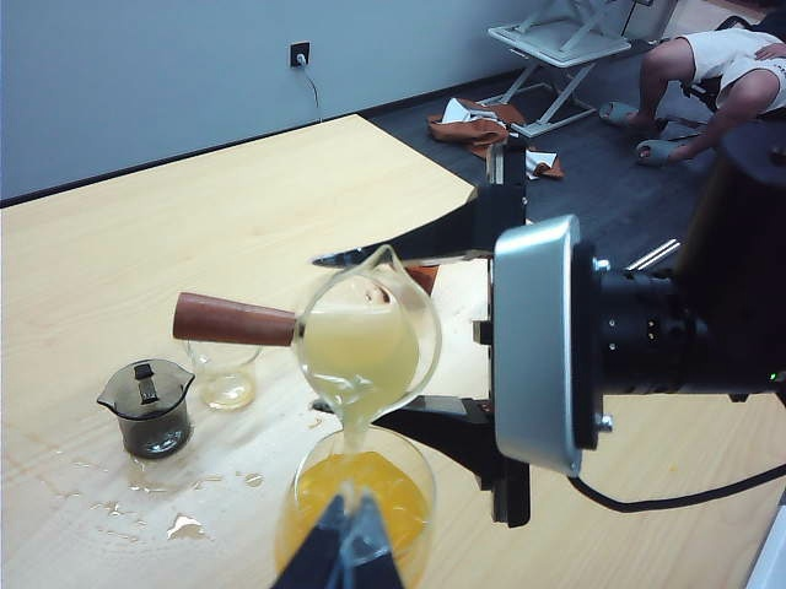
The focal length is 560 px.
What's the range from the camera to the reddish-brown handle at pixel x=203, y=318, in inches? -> 8
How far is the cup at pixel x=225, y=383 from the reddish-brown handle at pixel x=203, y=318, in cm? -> 33
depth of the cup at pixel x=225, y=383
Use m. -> 0.52
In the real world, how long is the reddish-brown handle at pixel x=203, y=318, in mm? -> 45
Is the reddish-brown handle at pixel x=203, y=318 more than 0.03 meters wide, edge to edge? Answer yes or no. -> No.
